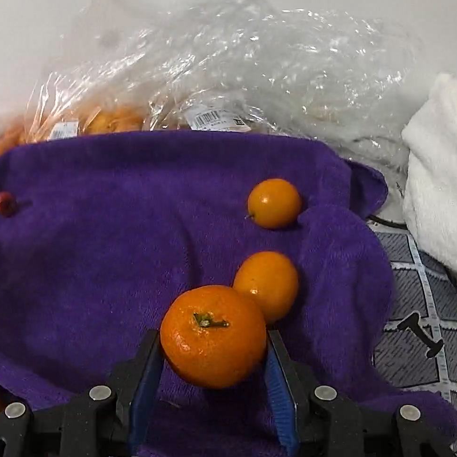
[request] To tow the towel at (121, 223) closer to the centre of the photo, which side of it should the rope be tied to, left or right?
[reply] right
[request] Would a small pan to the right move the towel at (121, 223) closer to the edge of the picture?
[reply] yes
